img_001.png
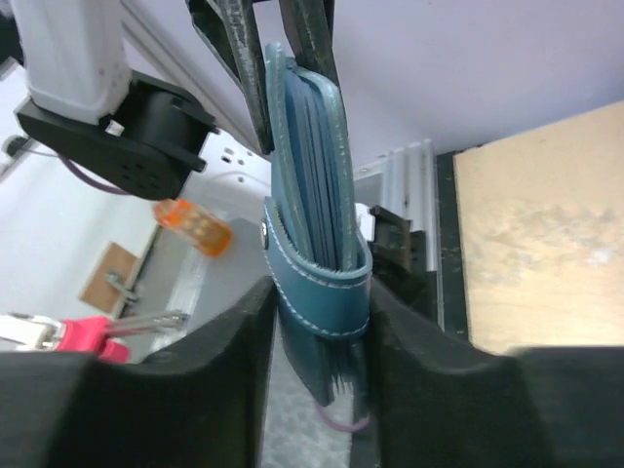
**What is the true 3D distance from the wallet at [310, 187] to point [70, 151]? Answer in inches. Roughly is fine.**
11 in

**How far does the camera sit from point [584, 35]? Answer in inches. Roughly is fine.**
19 in

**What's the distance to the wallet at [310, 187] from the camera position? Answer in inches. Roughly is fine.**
4 in

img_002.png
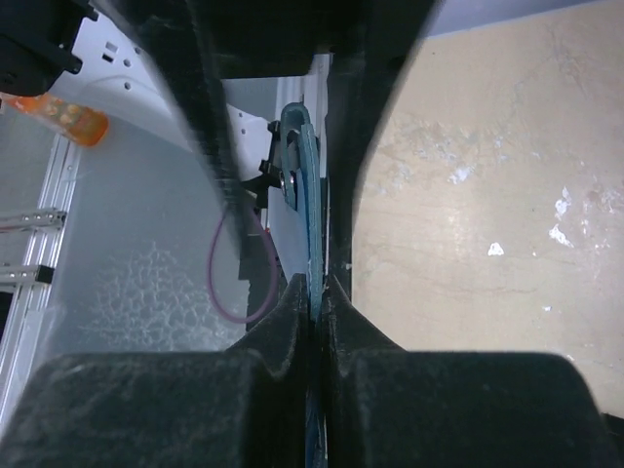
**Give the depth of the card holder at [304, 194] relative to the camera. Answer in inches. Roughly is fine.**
5 in

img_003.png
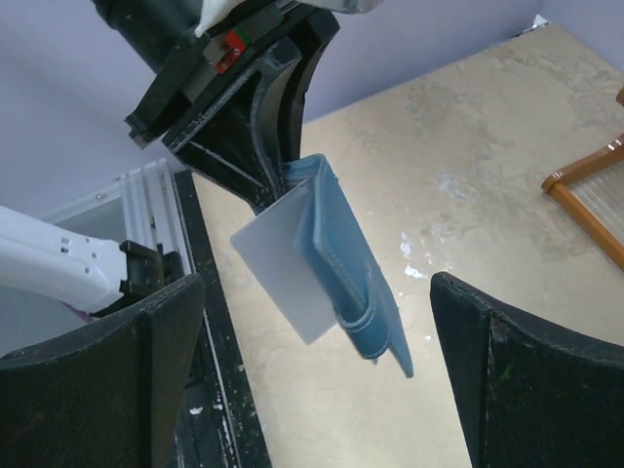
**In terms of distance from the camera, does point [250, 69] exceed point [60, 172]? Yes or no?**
no

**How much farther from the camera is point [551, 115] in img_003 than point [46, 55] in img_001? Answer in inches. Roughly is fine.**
13 in

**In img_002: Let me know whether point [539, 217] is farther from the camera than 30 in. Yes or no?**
no

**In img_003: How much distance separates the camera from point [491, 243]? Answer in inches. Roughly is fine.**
20 in

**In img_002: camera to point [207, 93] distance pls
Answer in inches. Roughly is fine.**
4 in

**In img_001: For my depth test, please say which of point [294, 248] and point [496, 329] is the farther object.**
point [496, 329]

